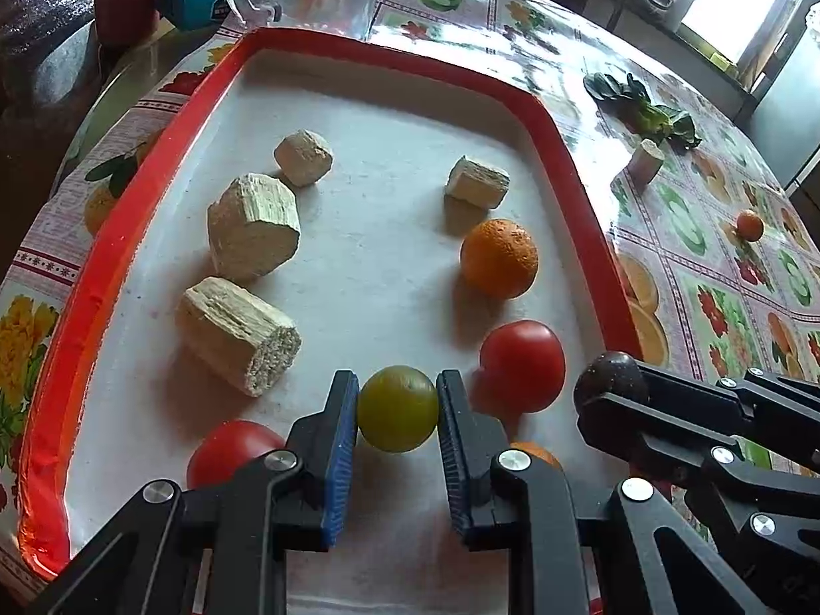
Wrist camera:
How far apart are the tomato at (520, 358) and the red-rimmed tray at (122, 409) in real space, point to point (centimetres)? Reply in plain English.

Going straight from the tomato at (520, 358) to the red-rimmed tray at (122, 409) covers 13.6 centimetres.

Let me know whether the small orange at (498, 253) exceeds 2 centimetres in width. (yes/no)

Yes.

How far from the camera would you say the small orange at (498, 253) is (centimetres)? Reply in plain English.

From the viewpoint of this photo, the small orange at (498, 253) is 16.0 centimetres away.

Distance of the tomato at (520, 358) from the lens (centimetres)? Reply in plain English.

The tomato at (520, 358) appears at a camera distance of 13.4 centimetres.

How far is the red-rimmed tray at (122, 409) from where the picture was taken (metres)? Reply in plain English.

The camera is separated from the red-rimmed tray at (122, 409) by 0.107 metres.

